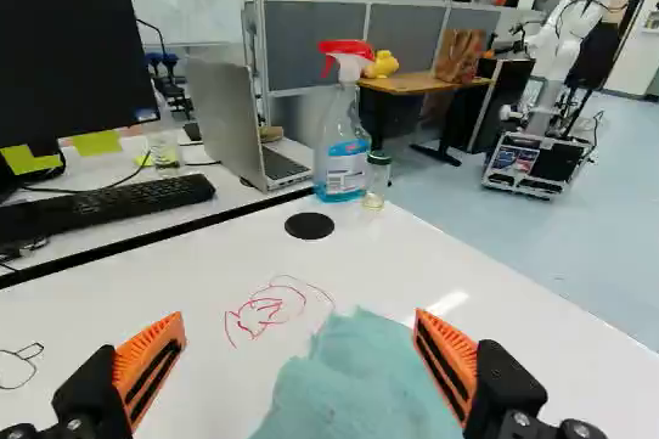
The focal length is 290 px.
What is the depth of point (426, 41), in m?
2.455
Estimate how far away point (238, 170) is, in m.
0.669
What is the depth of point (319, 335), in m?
0.333
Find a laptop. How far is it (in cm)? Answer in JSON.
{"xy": [220, 85], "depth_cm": 57.0}
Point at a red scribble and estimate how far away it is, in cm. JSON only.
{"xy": [275, 304], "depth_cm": 38.5}
